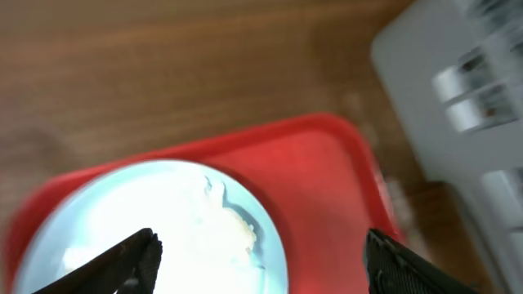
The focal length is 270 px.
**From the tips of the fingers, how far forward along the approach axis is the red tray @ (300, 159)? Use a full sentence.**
The approach depth from the fingertips to the red tray @ (300, 159) is about 150 millimeters.

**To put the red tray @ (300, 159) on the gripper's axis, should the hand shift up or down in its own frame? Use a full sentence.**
In the gripper frame, the vertical direction toward the red tray @ (300, 159) is down.

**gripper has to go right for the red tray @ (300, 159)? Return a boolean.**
True

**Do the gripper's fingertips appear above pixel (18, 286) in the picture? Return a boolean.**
True.

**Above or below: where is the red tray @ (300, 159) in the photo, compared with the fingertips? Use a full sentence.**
The red tray @ (300, 159) appears above the fingertips in the photo.

